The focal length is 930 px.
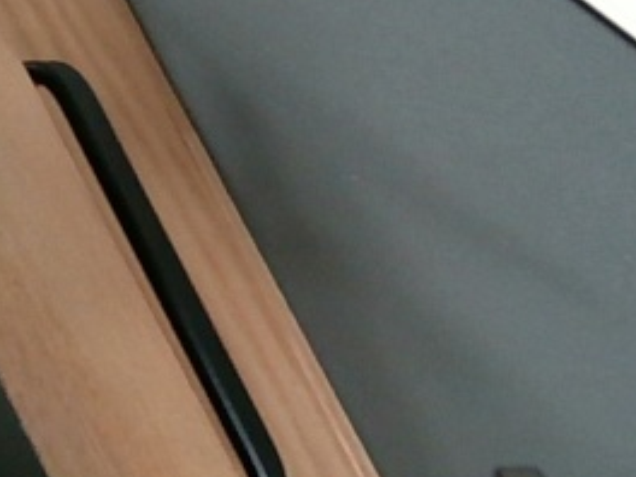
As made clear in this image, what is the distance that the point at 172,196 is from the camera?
0.38 metres

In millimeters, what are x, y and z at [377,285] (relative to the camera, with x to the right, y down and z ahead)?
(25, 20, 411)

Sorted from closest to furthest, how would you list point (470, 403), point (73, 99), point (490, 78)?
point (73, 99) < point (490, 78) < point (470, 403)

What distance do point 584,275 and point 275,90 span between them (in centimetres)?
15.1

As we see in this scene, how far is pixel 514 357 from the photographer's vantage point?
1.305ft

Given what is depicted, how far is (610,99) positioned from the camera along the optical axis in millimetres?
363

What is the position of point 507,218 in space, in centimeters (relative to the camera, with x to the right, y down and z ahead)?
(7.7, -0.9, 38.6)

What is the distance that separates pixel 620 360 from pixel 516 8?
0.482 ft

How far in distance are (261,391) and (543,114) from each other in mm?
157

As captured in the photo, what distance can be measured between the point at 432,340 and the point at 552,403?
0.181 feet

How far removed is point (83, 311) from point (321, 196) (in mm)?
200

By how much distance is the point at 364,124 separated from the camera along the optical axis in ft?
1.30

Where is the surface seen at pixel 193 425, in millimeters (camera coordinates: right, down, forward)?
(-32, 48, 241)

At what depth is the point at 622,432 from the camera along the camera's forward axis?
1.278 feet

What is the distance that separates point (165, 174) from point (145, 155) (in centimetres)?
1.3

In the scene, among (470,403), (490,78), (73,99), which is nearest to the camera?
(73,99)

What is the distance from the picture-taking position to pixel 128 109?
375 mm

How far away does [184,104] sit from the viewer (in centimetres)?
42.3

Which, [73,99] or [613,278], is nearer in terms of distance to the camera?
[73,99]

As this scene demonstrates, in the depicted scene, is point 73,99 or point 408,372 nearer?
point 73,99

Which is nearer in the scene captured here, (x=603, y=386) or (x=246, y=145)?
(x=603, y=386)

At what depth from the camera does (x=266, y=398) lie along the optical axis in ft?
1.21

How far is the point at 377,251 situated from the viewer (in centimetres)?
40.8
